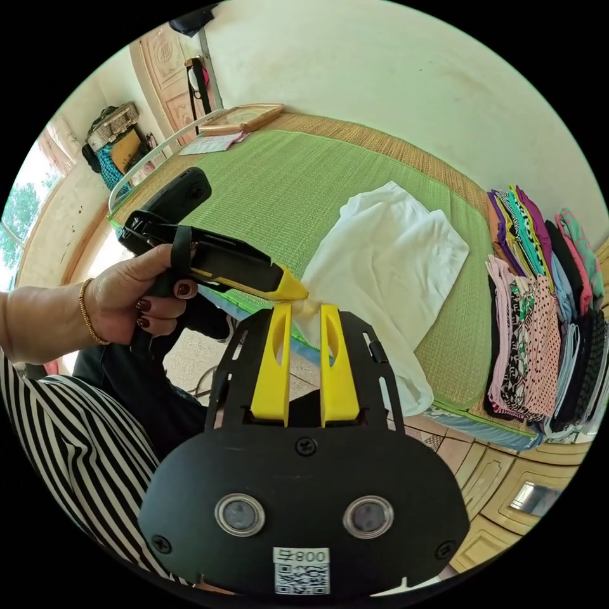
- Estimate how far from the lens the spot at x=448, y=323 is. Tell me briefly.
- 31.2 cm, roughly.
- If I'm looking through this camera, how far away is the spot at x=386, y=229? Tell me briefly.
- 35.5 cm or so.
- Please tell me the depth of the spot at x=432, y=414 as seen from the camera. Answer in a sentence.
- The camera is 29.4 cm from the spot at x=432, y=414.
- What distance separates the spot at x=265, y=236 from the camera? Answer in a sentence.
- Its depth is about 36.9 cm.
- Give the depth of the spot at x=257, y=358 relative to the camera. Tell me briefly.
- Roughly 7.8 cm from the viewpoint.
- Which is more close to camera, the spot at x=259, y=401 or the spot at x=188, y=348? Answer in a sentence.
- I'd say the spot at x=259, y=401.
